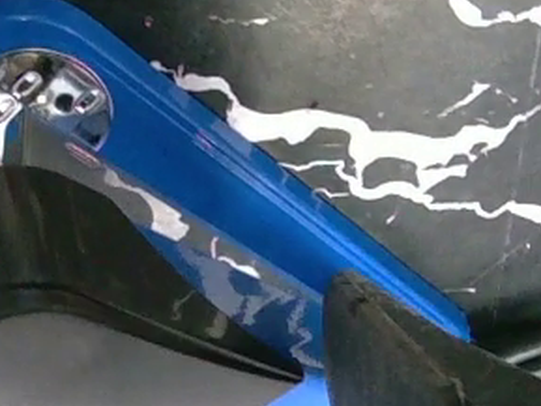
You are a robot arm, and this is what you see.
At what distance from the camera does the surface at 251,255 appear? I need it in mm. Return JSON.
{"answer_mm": 155}
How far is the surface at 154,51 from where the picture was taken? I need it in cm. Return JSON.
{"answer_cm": 15.6}
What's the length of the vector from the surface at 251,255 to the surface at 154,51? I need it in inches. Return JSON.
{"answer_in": 1.7}
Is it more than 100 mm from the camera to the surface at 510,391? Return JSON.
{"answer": false}
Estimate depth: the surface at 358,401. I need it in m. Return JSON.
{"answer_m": 0.108}
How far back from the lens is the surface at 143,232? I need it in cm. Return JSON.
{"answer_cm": 13.7}
